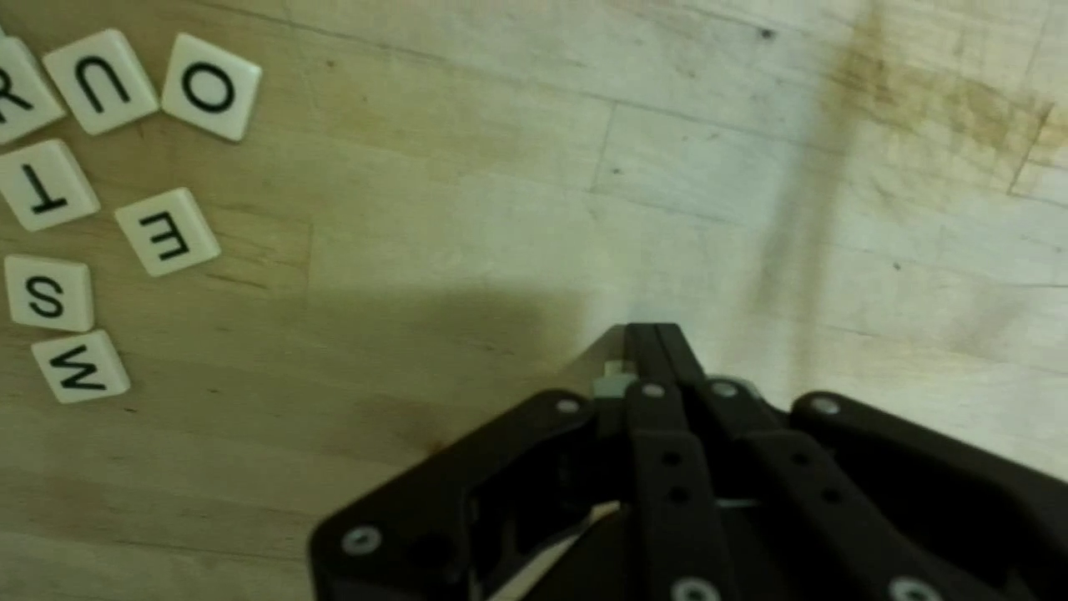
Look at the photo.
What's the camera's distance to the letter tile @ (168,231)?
154 mm
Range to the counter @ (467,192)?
158 mm
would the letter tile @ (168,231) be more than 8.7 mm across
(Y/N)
Y
